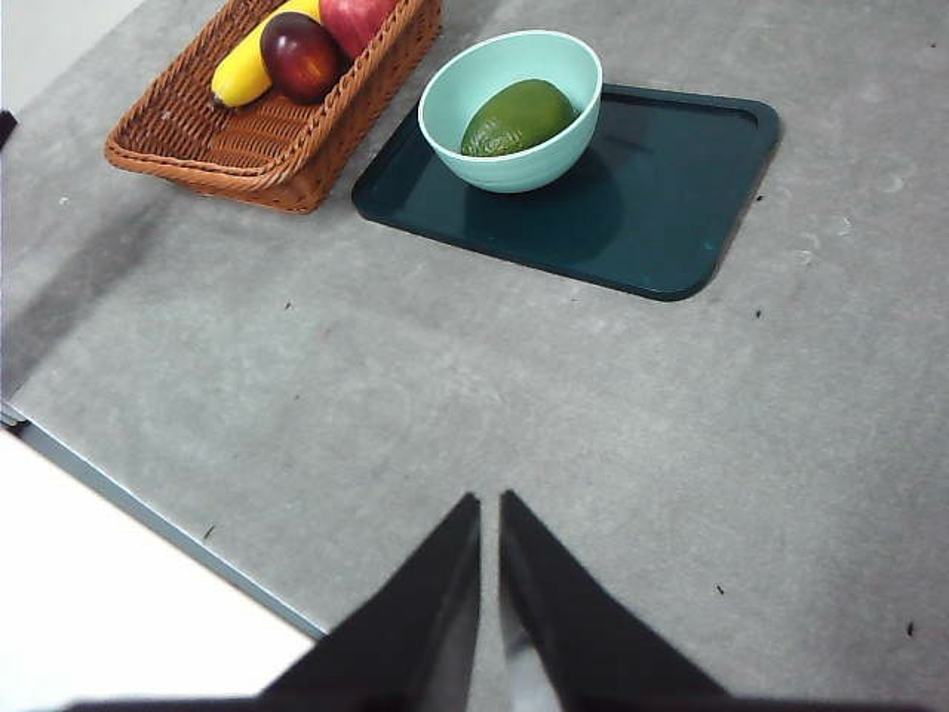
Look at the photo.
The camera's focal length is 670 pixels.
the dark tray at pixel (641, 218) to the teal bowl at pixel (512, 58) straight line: 15 cm
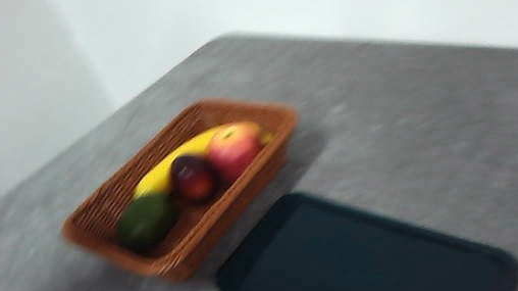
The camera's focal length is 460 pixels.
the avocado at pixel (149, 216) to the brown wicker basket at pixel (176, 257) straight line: 10 cm
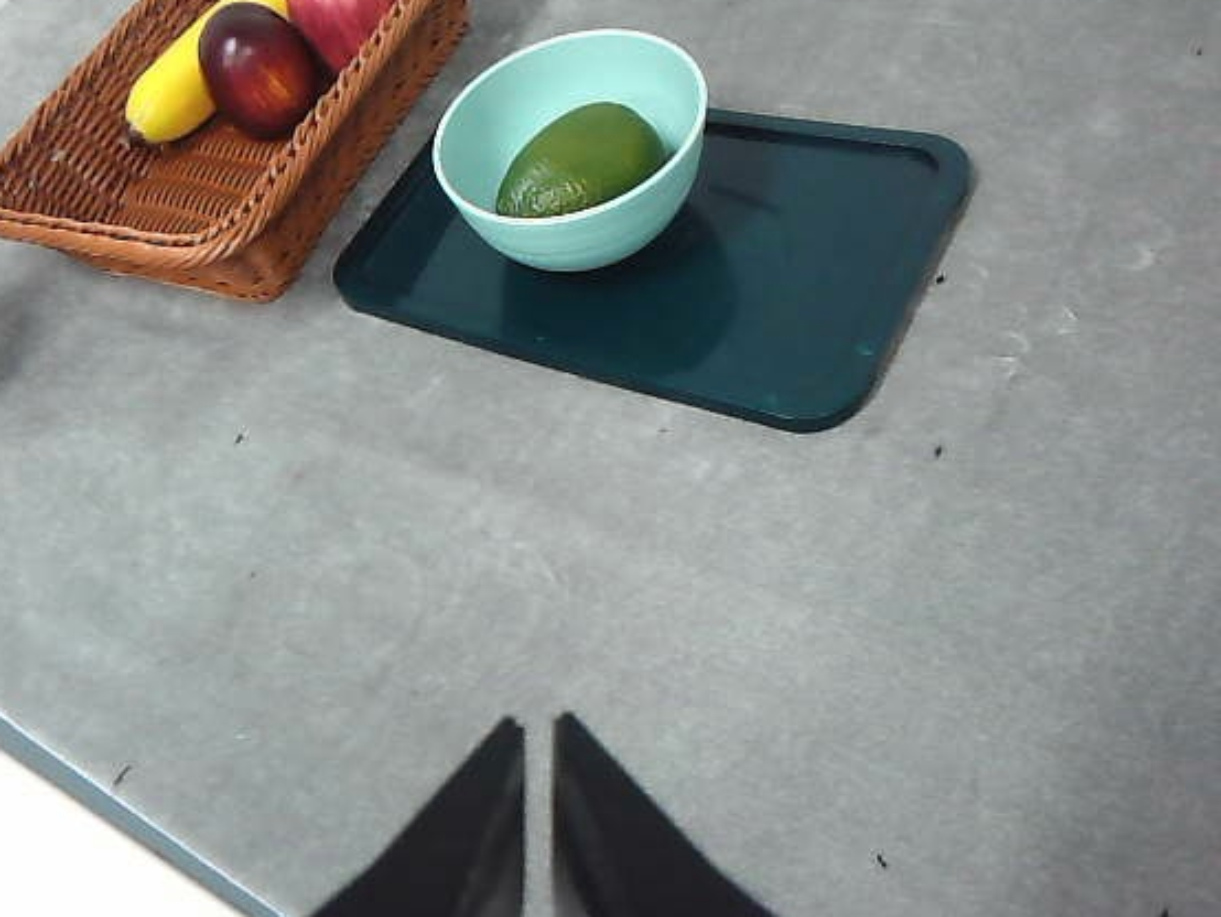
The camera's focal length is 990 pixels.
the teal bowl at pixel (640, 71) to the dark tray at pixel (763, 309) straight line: 12 cm
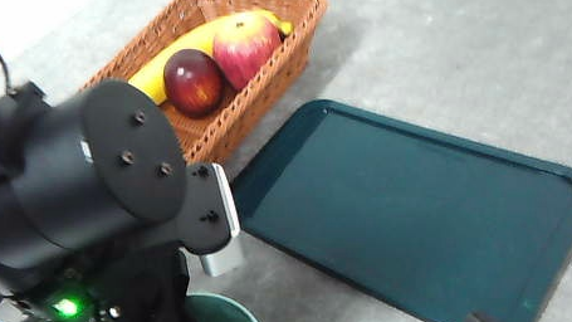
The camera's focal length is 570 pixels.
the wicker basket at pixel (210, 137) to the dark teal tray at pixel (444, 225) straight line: 20 cm
